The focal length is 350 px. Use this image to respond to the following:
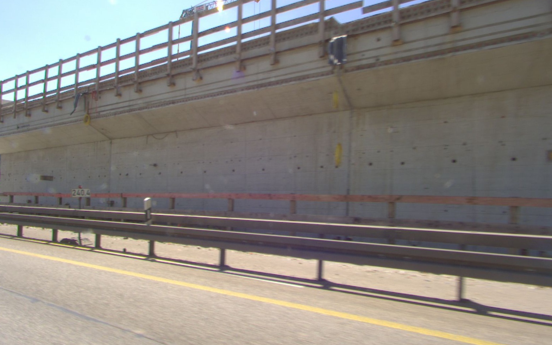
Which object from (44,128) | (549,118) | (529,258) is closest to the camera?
(529,258)

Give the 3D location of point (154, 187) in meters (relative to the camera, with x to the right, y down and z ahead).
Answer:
(-4.64, 0.53, 12.99)

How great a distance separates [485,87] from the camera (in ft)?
25.5

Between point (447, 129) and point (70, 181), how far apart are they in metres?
15.7

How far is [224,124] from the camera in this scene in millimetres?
11356

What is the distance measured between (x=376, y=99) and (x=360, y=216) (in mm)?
2886

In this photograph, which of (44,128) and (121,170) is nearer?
(121,170)

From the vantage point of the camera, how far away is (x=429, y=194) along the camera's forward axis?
8362 mm

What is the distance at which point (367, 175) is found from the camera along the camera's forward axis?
9.08 m

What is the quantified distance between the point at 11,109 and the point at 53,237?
11233 millimetres

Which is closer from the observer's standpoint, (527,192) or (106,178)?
(527,192)

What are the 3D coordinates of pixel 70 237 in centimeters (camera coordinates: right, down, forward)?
(-606, 185, 991)

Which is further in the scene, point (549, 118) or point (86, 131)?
point (86, 131)

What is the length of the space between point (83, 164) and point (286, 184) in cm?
1041

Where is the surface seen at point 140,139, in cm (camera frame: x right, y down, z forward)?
(-534, -125, 1348)

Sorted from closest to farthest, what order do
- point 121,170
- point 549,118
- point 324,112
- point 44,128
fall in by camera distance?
point 549,118
point 324,112
point 121,170
point 44,128

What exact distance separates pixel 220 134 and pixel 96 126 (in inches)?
228

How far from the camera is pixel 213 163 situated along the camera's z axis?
11.6 m

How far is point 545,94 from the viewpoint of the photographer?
7.41 meters

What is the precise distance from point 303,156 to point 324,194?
1229mm

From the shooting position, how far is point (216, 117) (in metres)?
11.1

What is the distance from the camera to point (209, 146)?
38.5ft

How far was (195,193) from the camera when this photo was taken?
9913mm
